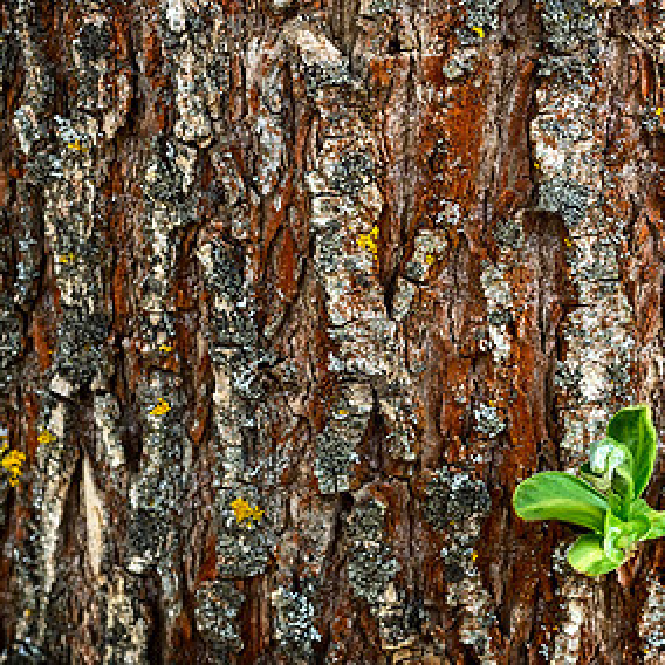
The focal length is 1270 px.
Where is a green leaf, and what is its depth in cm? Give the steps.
Pixel: (560, 502)
Endpoints: (516, 492), (605, 509)
Size in pixels = √((605 - 516)² + (509 - 492)²) = 91 px
Actual size ≈ 2.8 cm
Depth = focal length × actual size / size in pixels = 1270 × 2.8 / 91 = 39.1 cm
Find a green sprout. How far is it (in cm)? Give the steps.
Pixel: (605, 497)
Endpoints: (567, 560), (654, 427)
Size in pixels = √((654 - 567)² + (560 - 427)²) = 159 px
Actual size ≈ 4.9 cm
Depth = focal length × actual size / size in pixels = 1270 × 4.9 / 159 = 39.1 cm
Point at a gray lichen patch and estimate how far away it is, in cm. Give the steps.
Pixel: (343, 439)
Endpoints: (326, 492), (359, 385)
Size in pixels = √((359 - 326)² + (492 - 385)²) = 112 px
Actual size ≈ 3.7 cm
Depth = focal length × actual size / size in pixels = 1270 × 3.7 / 112 = 42.0 cm
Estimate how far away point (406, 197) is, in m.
0.405
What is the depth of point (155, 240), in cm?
41.2
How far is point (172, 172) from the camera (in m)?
0.408
